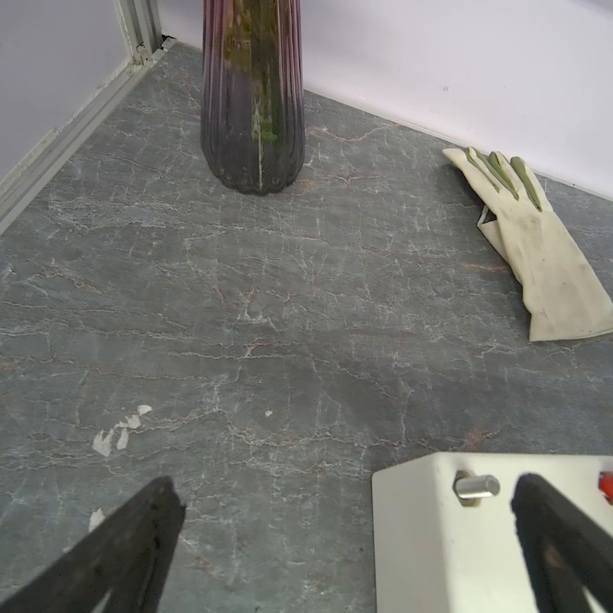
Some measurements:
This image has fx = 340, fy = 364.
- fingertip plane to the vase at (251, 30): 246 mm
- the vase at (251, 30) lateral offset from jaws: left: 64 mm
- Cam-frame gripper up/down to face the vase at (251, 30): up
